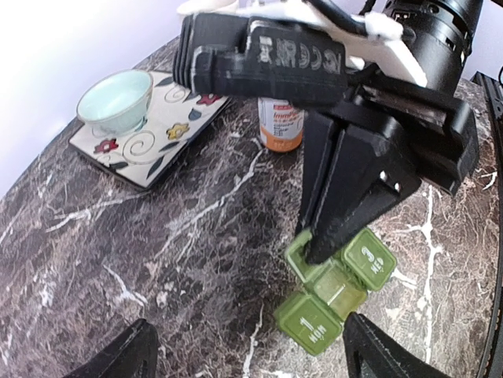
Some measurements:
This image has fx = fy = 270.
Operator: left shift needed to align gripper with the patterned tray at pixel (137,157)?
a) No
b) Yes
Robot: b
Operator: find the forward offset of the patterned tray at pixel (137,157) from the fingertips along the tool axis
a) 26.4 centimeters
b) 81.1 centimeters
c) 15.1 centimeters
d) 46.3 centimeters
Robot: a
